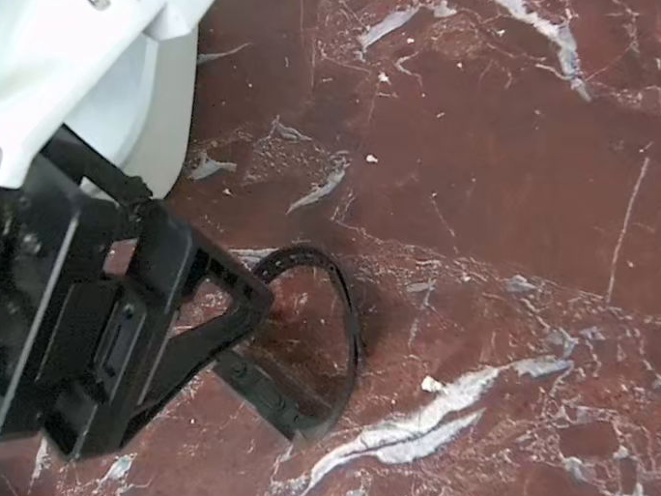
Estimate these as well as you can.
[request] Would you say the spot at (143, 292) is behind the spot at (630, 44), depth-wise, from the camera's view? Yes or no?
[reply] no
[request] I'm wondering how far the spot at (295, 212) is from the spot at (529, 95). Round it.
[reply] 12 cm
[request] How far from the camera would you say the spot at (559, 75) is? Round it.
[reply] 30 cm
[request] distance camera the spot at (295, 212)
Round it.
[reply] 32 cm
